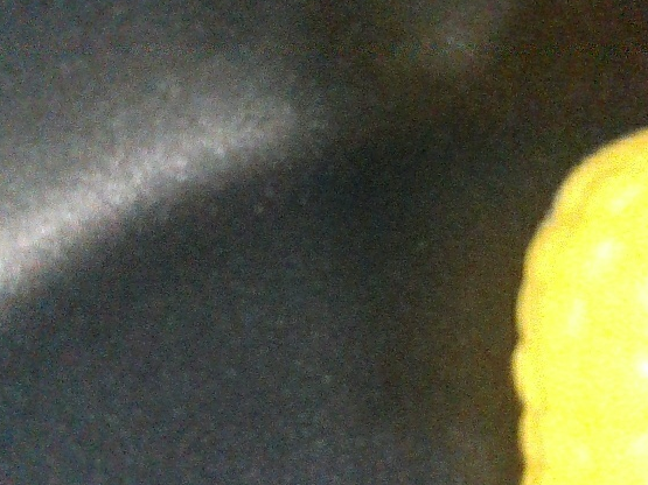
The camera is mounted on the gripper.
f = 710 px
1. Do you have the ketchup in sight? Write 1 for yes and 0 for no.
0
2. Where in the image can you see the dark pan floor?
(234, 314)
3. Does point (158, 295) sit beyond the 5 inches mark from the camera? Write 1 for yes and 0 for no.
0
